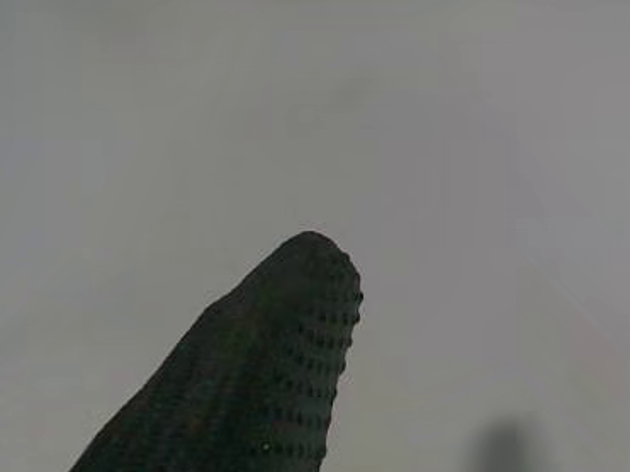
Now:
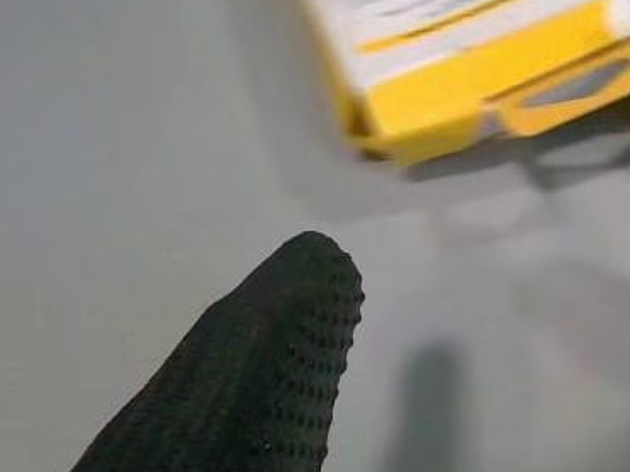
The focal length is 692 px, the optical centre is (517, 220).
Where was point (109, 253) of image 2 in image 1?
[535, 396]
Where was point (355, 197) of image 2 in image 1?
out of view
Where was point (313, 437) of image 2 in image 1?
on the gripper
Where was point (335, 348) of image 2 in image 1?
on the gripper
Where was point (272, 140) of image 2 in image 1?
out of view
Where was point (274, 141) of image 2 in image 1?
out of view
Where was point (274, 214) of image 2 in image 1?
out of view
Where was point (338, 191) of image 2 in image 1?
out of view
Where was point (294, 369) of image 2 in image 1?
on the gripper
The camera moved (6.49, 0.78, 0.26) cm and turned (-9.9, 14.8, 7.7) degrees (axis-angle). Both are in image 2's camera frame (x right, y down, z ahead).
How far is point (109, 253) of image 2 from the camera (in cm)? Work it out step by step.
Same point in image 1: (535, 396)
Lens distortion: small
Without the rotation = (535, 396) rotated by (9.9, -14.8, -7.7) degrees = (371, 283)
Disparity in x = 371 - 109 = 262 px
Pixels from centre = 371 - 517 = -146 px
Depth = (focal length × move right - pixels from centre × move ahead) / disparity = (692 × 6.49 - (-146) × 0.26) / 262 = (4491.08 - (-37.96)) / 262 = 4529.04 / 262 = 17.3 cm
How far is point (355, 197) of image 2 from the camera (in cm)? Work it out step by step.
Same point in image 1: out of view, so can't triangulate
Depth ≈ 19.0 cm
